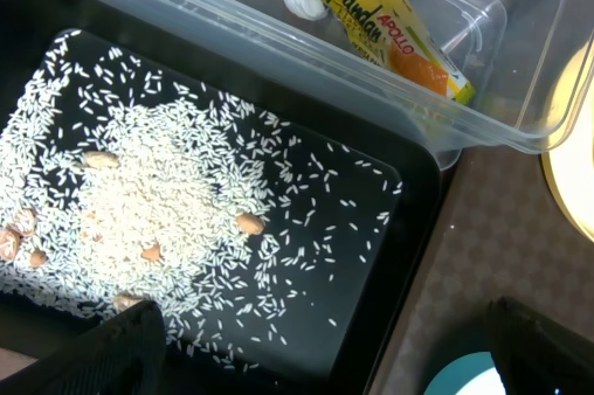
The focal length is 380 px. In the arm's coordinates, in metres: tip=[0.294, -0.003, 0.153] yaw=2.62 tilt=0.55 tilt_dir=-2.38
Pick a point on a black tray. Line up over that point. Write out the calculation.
Black tray: pixel (35, 8)
Going straight down, the gripper lands at: (278, 251)
Offset right in the image: about -0.144 m
Offset up in the image: about 0.142 m
Image right, in the arm's axes = (cos(yaw), sin(yaw)) = (cos(2.62), sin(2.62)) = (-0.867, 0.498)
Image up, in the arm's axes = (-sin(yaw), cos(yaw)) = (-0.498, -0.867)
Move = offset right * image right + offset up * image up = -0.144 * (-0.867, 0.498) + 0.142 * (-0.498, -0.867) = (0.054, -0.195) m
Goal = tip + move = (0.294, -0.003) + (0.054, -0.195) = (0.348, -0.198) m
Length of the move = sqrt(0.054^2 + (-0.195)^2) = 0.202 m
Lined up before moving (within 0.02 m)? 0.202 >= 0.02, so no
